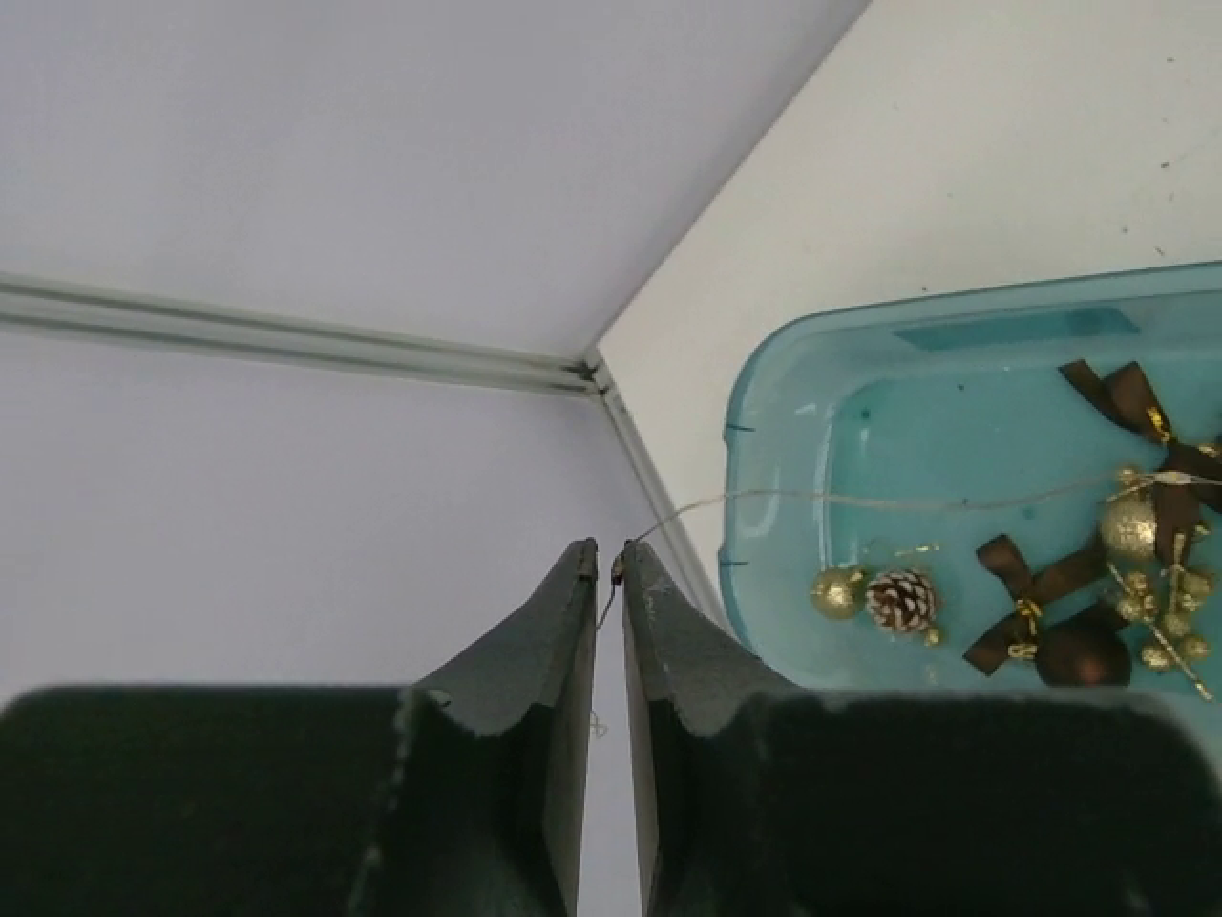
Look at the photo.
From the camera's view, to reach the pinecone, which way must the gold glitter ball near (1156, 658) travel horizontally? Left
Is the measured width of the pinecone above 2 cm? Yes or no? Yes
